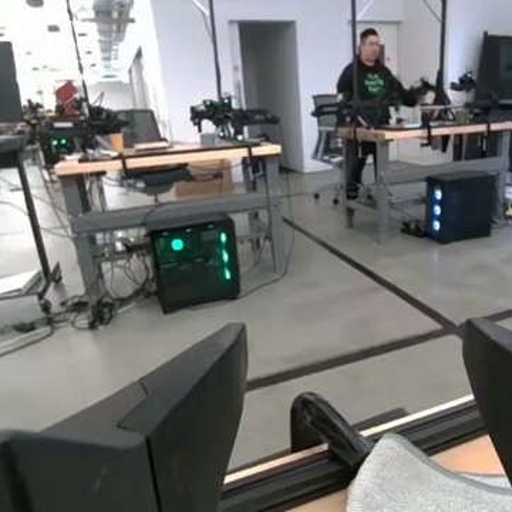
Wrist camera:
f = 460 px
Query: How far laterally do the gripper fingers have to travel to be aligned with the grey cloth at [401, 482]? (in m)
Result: Right by 0.05 m
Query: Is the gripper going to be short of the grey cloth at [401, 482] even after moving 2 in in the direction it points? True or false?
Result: True
